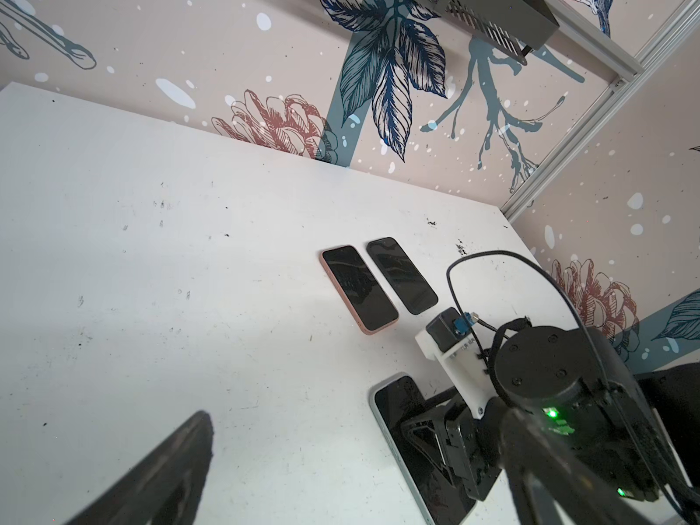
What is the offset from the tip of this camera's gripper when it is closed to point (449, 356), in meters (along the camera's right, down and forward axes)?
(0.098, 0.039, 0.200)

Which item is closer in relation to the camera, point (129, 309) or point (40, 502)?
point (40, 502)

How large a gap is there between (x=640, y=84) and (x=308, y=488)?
990 millimetres

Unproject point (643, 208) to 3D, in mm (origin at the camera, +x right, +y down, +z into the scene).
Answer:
(652, -112, 639)

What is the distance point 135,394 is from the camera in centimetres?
28.5

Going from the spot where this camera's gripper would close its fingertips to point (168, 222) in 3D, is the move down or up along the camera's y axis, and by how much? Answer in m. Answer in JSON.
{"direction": "up", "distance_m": 0.102}

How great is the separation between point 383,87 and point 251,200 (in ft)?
1.17

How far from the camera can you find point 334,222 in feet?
1.84

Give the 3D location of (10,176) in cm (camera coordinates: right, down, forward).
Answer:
(-41.9, -9.9, 36.9)

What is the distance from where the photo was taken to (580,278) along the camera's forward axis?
75.2 cm

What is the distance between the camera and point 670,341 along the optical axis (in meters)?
0.59

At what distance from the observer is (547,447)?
7.4 cm

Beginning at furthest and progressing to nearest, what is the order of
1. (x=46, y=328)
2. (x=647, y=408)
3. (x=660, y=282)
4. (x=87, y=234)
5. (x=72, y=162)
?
(x=660, y=282), (x=72, y=162), (x=87, y=234), (x=46, y=328), (x=647, y=408)

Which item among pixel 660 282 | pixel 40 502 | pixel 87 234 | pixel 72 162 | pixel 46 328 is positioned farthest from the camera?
pixel 660 282

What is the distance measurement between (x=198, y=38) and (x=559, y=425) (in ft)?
2.17

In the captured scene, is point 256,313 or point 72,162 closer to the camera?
point 256,313

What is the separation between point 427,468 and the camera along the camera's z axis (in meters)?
0.34

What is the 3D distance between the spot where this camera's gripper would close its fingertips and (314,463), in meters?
0.26

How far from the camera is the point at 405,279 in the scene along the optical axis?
525 millimetres

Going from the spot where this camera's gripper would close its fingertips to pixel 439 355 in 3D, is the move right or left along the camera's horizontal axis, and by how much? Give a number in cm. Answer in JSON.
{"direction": "right", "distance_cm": 9.0}

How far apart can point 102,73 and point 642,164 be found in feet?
3.56

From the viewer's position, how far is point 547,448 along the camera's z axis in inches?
2.93

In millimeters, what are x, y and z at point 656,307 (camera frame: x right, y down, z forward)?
(649, 90, 615)

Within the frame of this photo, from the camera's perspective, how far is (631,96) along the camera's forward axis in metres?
0.67

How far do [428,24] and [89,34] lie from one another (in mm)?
567

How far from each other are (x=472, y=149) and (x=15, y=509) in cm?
90.5

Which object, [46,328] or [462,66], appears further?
[462,66]
